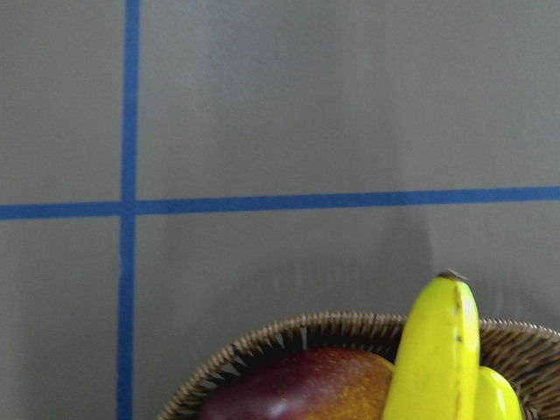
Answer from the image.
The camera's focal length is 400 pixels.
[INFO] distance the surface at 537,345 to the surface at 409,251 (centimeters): 8
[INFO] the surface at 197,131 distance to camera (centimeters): 24
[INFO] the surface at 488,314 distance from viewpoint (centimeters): 25
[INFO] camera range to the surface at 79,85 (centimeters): 23
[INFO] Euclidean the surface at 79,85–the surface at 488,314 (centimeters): 28
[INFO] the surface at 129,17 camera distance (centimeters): 24
